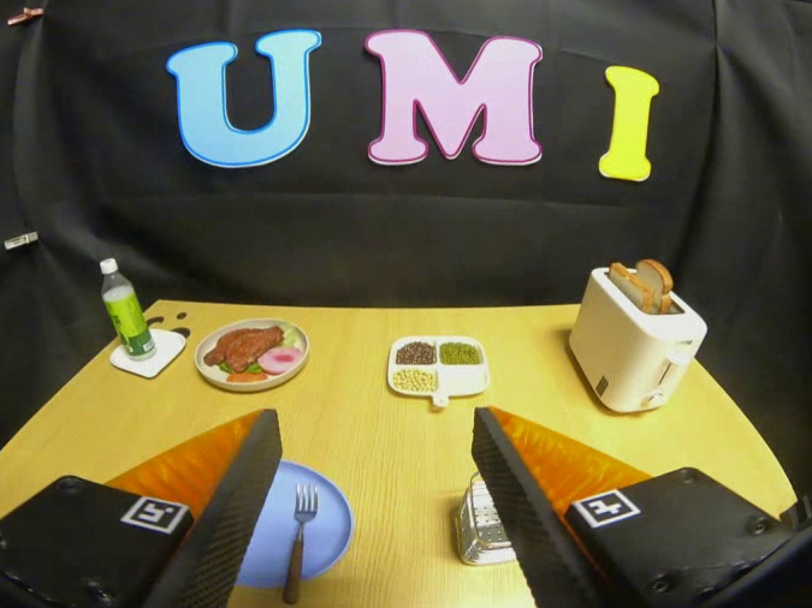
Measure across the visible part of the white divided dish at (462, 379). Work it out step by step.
Physical size ≈ 16.2 cm
Edge pixels: (387, 372), (489, 372)
Size in pixels = 489 − 387 = 102 px
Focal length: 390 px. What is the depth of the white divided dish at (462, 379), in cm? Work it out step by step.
Distance = focal length × physical size / size in pixels = 390 × 16.2 / 102 = 61.9 cm
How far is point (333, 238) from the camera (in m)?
0.80
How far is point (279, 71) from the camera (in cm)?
66.8
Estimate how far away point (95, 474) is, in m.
0.35
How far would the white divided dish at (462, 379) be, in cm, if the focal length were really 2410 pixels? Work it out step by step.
Distance = focal length × physical size / size in pixels = 2410 × 16.2 / 102 = 382.8 cm
